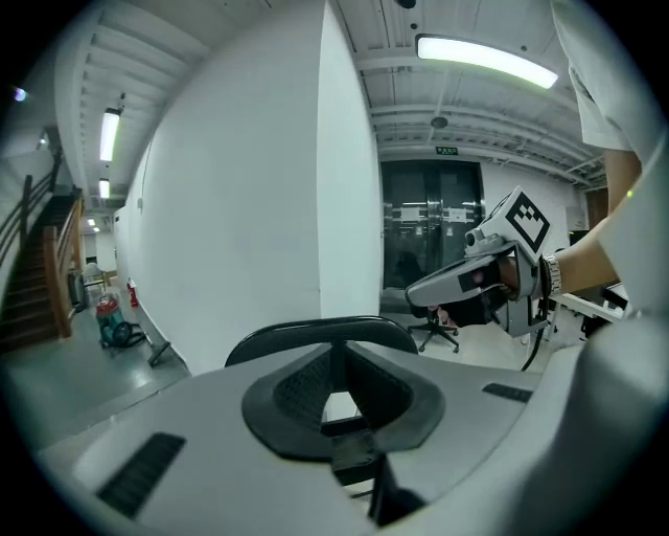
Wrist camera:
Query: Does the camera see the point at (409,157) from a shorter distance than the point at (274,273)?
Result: No
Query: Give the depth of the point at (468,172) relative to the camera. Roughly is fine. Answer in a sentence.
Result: The point at (468,172) has a depth from the camera of 6 feet.
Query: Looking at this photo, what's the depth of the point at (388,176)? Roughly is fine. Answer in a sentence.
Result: The distance between the lens and the point at (388,176) is 8 feet.
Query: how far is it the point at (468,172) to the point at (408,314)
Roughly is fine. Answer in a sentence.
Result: Going straight from the point at (468,172) to the point at (408,314) covers 8 feet.
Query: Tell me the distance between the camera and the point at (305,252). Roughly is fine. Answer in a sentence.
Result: The distance from the camera to the point at (305,252) is 1 foot.
